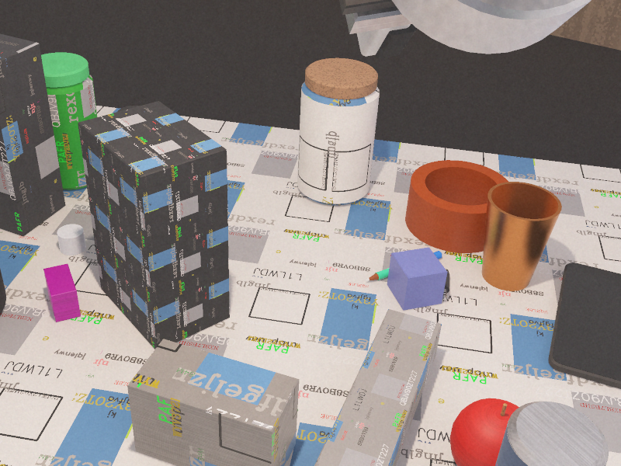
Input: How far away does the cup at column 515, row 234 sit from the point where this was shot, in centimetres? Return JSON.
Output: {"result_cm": 67.2}
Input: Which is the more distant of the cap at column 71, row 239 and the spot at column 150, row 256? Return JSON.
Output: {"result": "cap at column 71, row 239"}
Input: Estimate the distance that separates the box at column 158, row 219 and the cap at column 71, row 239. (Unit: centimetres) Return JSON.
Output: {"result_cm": 19.7}
